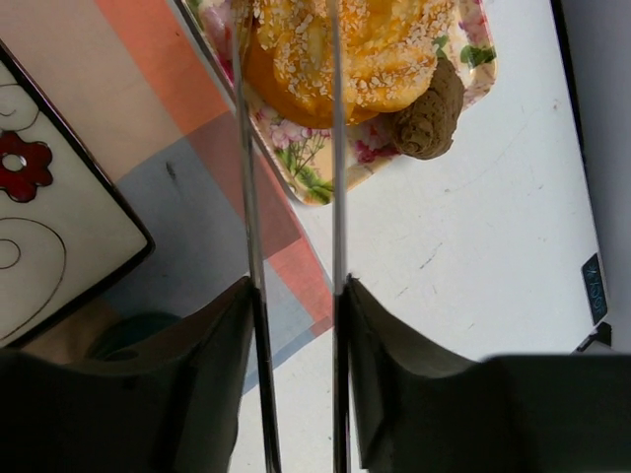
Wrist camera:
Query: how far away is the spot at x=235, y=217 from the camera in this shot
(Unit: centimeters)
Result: 27.3
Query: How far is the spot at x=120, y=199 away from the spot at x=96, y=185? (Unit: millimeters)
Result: 15
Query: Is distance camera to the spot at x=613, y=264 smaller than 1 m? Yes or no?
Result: yes
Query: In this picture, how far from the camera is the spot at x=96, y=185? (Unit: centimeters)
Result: 22.0
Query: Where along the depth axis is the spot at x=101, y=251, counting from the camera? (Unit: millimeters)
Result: 231
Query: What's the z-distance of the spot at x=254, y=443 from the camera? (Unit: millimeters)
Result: 327
